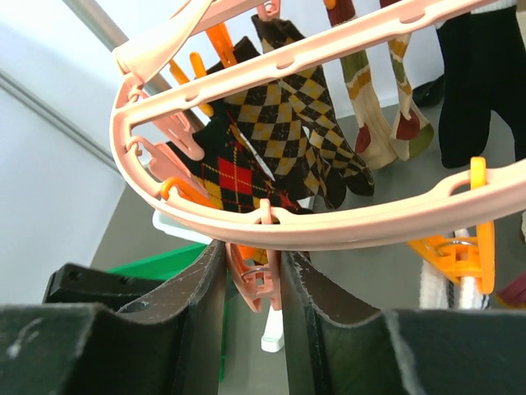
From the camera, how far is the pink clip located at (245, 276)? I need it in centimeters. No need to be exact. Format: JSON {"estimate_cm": 15}
